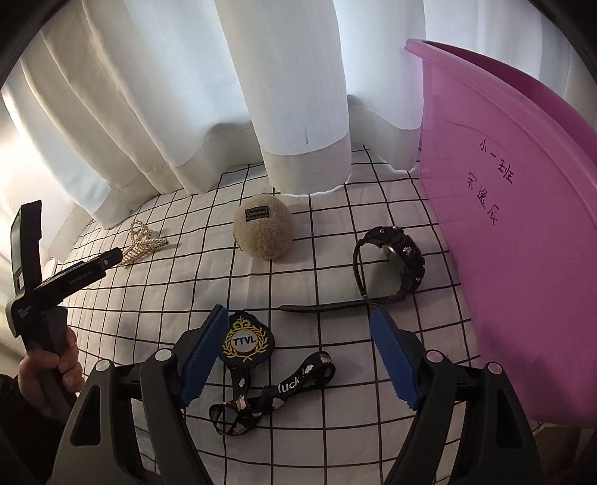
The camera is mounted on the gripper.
> If I'm looking through this camera, how far away is the spot at pixel 269,357 in centimetres? Answer in JSON.
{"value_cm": 19.6}
> 50 cm: is the spot at pixel 341,182 farther than that from the camera? Answer in JSON.
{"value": false}
> distance camera the spot at pixel 308,339
I need it in centimetres. Answer in JSON.
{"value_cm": 20.0}
> In this picture, how far from the camera is the spot at pixel 393,72 in centimetres? Answer in JSON.
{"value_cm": 17.2}
> how far away is the spot at pixel 343,112 from the camera in this shot
I need it in centimetres. Answer in JSON.
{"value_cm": 21.4}
> Tell me the distance from the viewpoint to the spot at pixel 387,109. I need it in centimetres. Answer in JSON.
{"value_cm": 22.4}
